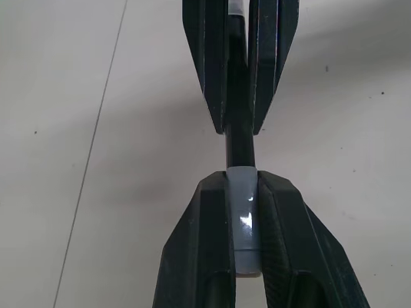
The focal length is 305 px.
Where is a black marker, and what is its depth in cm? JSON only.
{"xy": [238, 137], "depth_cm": 10.1}
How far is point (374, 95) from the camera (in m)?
0.20
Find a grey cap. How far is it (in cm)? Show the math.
Location: (243, 216)
Endpoints: (240, 166), (251, 276)
Apparent size = √((251 − 240)² + (276 − 166)²) = 111 px
Actual size ≈ 3.2 cm
Depth = focal length × actual size / apparent size = 305 × 3.2 / 111 = 8.8 cm
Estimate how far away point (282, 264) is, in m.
0.06
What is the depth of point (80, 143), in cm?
26.0
